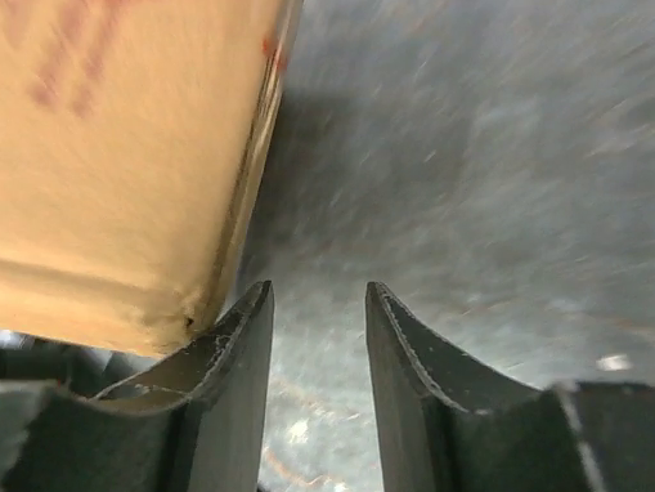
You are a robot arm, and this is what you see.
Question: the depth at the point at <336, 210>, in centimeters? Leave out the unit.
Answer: 31.7

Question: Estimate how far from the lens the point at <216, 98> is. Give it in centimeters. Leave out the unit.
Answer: 12.0

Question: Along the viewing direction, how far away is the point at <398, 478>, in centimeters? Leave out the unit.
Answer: 9.4

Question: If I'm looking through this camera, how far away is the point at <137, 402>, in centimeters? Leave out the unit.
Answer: 7.0

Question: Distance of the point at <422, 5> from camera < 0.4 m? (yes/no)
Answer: yes

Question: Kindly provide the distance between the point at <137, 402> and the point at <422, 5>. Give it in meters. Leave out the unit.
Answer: 0.304

